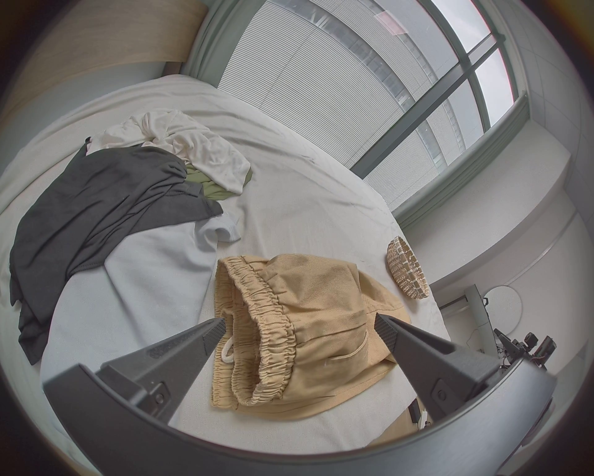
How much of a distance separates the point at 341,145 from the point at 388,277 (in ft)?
3.898

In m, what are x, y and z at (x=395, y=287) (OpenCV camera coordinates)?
(0.356, 0.177, 0.505)

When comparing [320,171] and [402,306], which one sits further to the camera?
[320,171]

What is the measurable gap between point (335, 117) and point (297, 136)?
422 mm

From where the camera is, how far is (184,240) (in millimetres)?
188

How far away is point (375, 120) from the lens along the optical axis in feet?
3.508

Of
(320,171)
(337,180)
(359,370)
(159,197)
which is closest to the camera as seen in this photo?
(359,370)

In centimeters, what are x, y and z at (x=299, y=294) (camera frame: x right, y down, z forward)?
(0.4, 5.8, 15.8)

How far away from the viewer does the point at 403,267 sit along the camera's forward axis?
0.487 meters

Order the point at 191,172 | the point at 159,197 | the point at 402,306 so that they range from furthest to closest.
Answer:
the point at 402,306 → the point at 191,172 → the point at 159,197

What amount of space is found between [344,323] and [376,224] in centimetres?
78.2

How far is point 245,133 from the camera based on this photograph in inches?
19.78

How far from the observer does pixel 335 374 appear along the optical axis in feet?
0.409

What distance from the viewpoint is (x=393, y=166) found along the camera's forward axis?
4.278ft

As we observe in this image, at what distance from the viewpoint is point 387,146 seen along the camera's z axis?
1.147 m

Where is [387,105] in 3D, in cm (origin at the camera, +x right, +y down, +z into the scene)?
(74.8, -107.6, 95.7)

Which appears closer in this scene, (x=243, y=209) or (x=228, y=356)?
(x=228, y=356)

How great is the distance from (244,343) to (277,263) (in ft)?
0.334

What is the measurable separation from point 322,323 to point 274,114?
131.6cm

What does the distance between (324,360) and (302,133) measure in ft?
4.523

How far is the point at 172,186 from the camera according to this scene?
20.4cm

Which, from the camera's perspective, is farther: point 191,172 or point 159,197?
point 191,172

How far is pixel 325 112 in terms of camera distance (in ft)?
3.330
